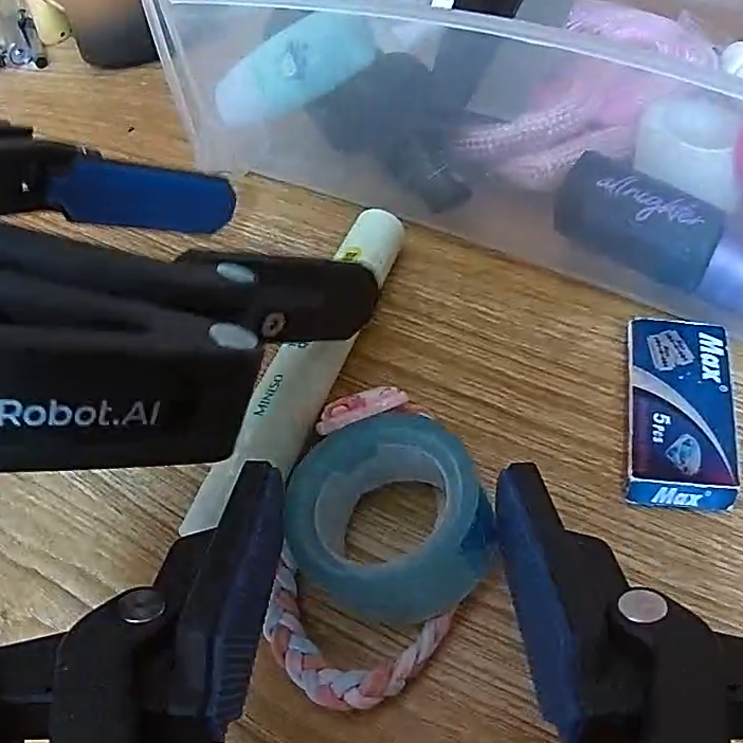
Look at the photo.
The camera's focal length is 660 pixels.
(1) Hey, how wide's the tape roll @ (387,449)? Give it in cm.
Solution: Approx. 3.9 cm.
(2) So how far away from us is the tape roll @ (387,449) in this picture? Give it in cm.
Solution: Approx. 13.4 cm.
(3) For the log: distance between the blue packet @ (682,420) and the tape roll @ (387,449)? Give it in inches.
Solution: Approx. 2.7 in.
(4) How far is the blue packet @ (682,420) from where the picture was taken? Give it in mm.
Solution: Approx. 140 mm.
